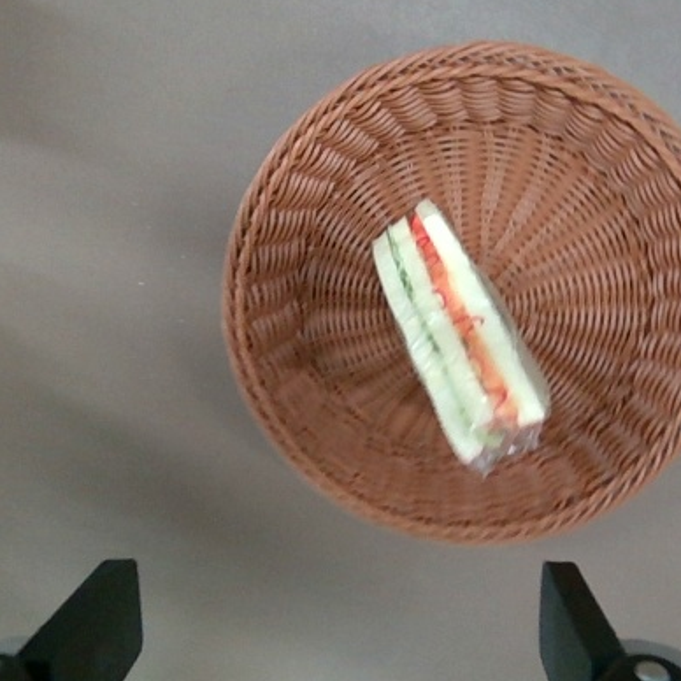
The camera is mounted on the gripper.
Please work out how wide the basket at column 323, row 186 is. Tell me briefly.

The basket at column 323, row 186: about 29.1 cm.

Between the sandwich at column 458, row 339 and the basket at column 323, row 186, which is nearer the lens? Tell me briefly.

Should be the sandwich.

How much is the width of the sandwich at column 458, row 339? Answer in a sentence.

It measures about 5.4 cm.

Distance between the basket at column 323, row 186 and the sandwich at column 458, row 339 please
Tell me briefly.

Looks like 13.5 cm.

